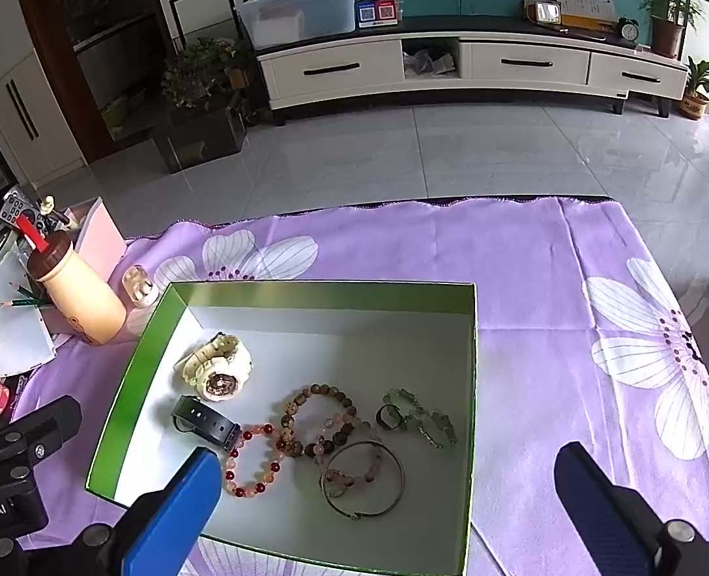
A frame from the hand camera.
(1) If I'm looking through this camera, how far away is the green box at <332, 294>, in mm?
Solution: 326 mm
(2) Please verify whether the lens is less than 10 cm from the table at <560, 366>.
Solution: no
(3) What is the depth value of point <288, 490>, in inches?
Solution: 11 in
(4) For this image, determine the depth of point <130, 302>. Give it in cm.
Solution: 46 cm
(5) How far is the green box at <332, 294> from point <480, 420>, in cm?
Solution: 16 cm
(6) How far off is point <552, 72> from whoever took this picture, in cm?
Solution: 145 cm
